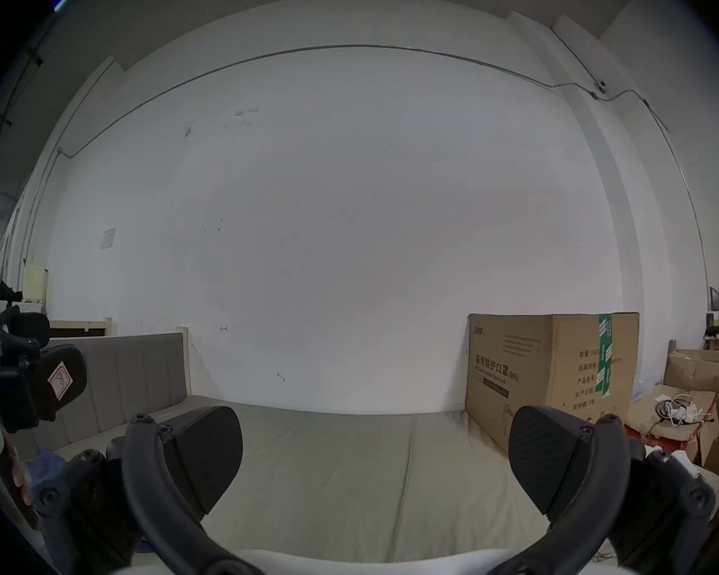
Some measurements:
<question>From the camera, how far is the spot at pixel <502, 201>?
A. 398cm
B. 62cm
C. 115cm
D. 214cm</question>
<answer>C.</answer>
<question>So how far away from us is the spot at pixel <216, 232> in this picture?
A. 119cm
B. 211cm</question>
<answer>A.</answer>
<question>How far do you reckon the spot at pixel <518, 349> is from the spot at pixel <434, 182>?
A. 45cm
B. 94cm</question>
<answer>B.</answer>
